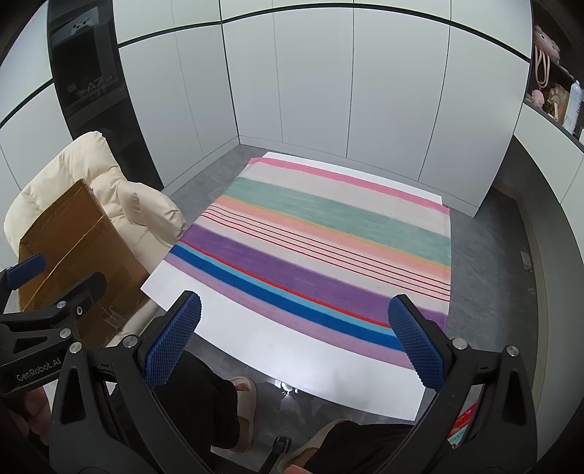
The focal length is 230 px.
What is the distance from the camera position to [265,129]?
4.942 ft

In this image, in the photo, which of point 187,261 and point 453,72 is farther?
point 453,72

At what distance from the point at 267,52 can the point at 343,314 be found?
142.7 cm

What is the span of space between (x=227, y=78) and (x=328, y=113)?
799 millimetres

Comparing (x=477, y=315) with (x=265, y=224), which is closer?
(x=265, y=224)

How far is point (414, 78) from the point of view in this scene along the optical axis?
78.5cm

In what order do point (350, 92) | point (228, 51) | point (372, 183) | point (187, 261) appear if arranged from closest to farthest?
point (187, 261) < point (372, 183) < point (350, 92) < point (228, 51)

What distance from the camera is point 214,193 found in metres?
1.298

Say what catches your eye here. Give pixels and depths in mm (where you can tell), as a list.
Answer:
- colourful packet (464, 427)
- striped cloth (321, 248): 428 mm
- table (292, 350): 303 mm

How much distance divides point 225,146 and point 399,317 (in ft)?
5.746

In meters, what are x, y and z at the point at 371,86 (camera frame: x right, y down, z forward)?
(0.402, -0.737, 0.940)

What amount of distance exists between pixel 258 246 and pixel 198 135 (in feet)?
4.126

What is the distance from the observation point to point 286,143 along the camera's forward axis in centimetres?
149.9

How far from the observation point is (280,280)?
0.385 m

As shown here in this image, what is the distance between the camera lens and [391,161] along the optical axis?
1.186m

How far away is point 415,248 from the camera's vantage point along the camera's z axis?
0.415 m

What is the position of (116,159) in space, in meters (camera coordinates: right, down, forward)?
(-0.947, -0.377, 0.881)

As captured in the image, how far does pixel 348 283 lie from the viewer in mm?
374
